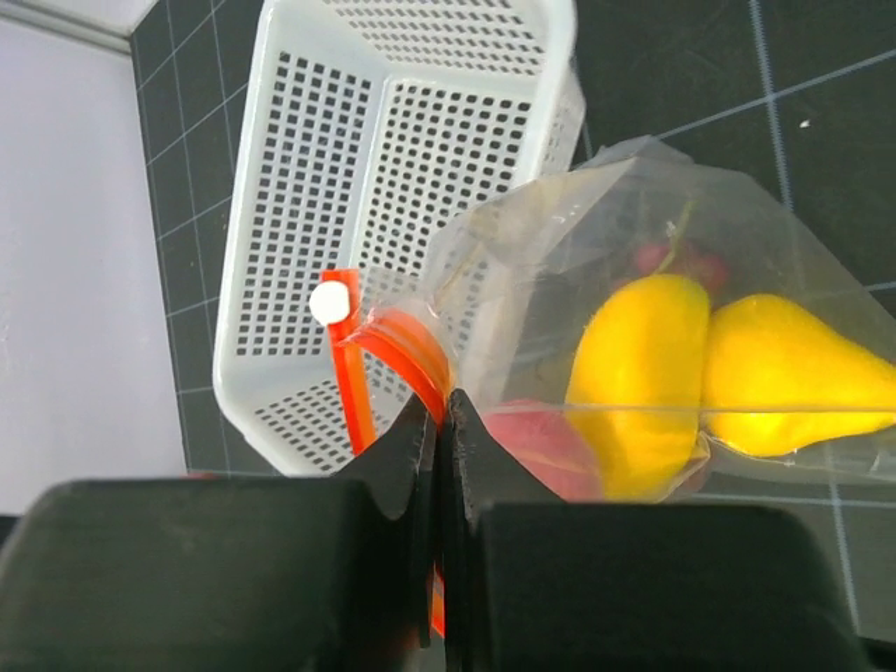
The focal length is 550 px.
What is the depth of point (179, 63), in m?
0.686
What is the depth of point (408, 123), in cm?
44.6
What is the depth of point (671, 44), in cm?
31.7
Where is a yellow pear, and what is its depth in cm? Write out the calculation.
Location: (776, 357)
Edge pixels: (800, 307), (800, 447)
Apparent size = 447 − 307 = 140 px
True size ≈ 6.3 cm
Depth = focal length × true size / apparent size = 550 × 6.3 / 140 = 24.8 cm
